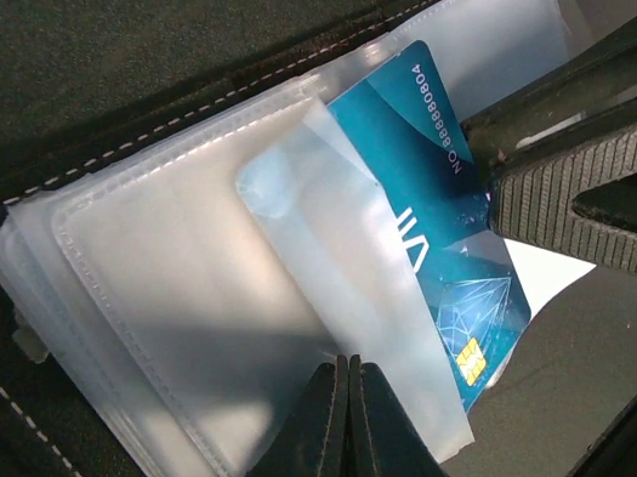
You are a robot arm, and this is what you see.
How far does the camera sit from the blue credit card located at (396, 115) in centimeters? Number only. 9.7
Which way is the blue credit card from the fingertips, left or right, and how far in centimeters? right 1.0
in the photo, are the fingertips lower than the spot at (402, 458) no
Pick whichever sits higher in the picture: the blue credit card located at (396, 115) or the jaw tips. the blue credit card located at (396, 115)
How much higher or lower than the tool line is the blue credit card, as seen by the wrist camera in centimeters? up 4.9
